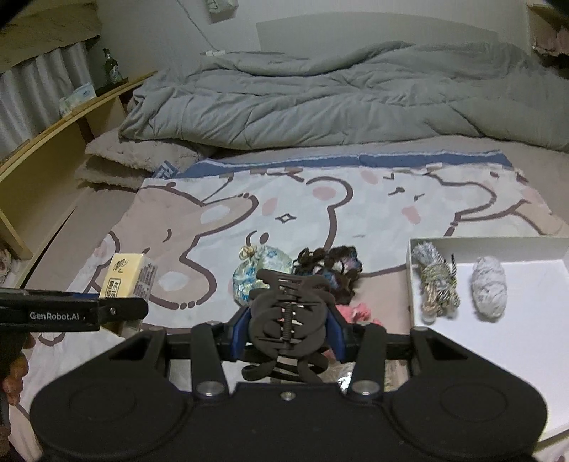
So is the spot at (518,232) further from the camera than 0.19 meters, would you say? yes
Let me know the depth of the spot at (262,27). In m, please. 0.874 meters
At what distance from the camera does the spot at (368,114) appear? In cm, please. 64.8 centimeters
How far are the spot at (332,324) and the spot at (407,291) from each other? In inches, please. 9.9 inches
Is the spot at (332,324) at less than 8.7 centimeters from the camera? no
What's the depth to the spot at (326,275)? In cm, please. 30.5 centimeters
